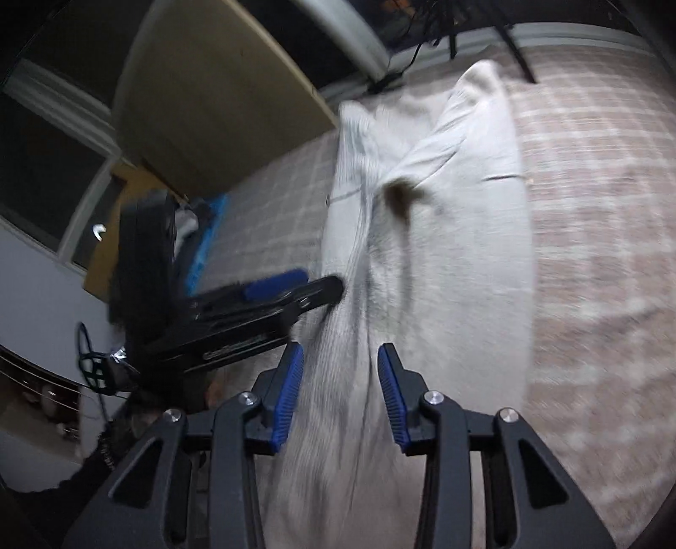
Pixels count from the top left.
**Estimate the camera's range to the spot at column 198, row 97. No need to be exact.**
About 37 centimetres.

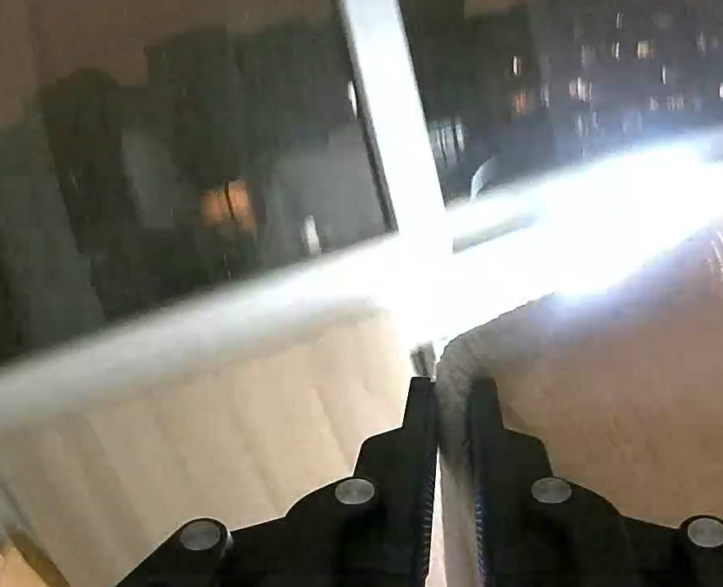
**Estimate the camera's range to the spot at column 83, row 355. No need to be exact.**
About 49 centimetres.

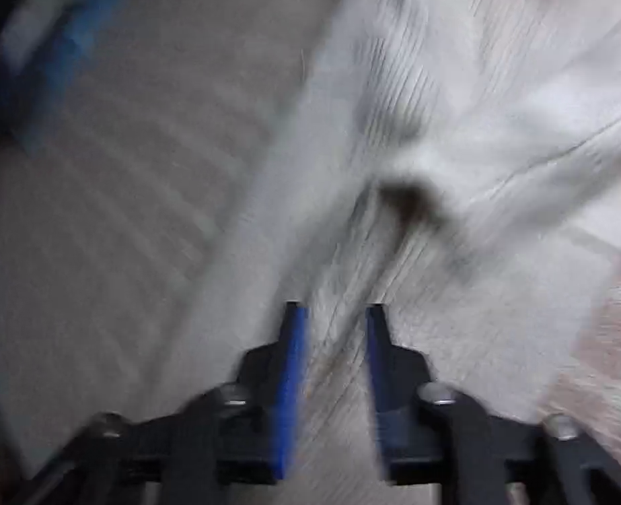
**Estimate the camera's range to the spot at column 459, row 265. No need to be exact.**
About 17 centimetres.

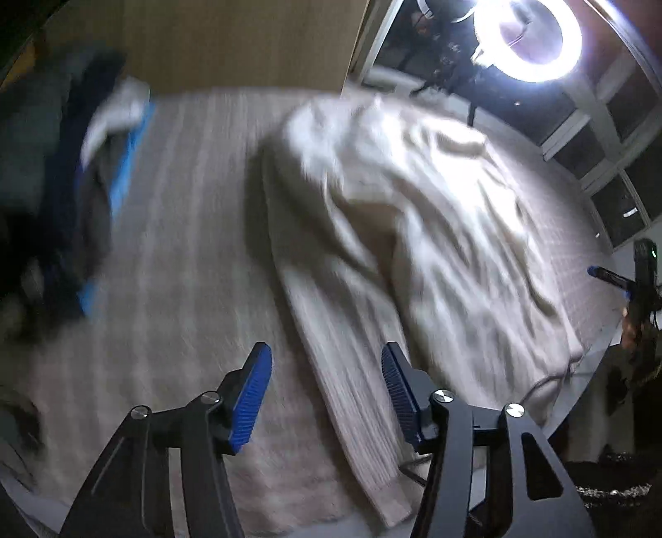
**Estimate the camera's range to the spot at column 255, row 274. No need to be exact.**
About 20 centimetres.

